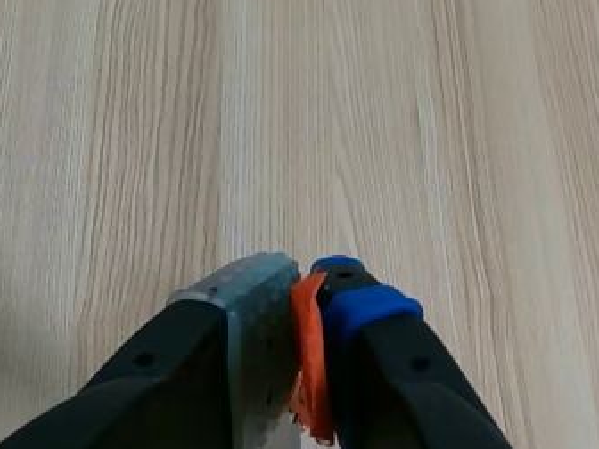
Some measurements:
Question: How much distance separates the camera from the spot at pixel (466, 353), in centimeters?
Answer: 44.7

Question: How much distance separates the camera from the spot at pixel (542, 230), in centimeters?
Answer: 49.6

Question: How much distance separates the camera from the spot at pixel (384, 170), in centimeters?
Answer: 48.9

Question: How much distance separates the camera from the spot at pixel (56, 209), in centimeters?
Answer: 43.3

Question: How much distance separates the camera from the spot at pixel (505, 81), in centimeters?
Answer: 54.2

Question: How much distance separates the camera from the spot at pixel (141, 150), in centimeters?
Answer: 45.9

